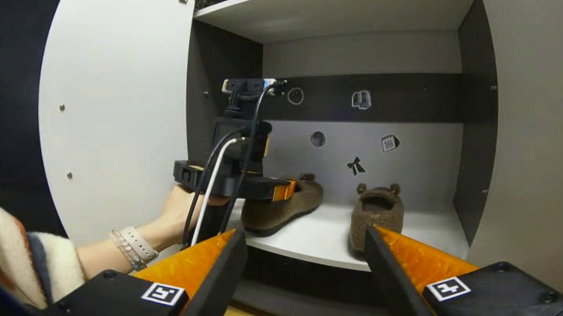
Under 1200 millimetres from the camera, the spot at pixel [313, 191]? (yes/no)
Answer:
Yes.
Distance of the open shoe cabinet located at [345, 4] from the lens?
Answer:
334 millimetres.
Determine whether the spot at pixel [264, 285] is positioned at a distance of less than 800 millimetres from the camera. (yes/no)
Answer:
Yes.
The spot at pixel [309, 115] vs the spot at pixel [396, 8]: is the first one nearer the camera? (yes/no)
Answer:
No.
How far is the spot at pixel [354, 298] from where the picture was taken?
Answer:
421 millimetres.
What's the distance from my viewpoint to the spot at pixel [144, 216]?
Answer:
354 millimetres.
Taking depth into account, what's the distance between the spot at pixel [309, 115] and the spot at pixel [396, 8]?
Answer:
352 millimetres.
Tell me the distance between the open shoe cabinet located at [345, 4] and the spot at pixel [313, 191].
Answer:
417 millimetres.
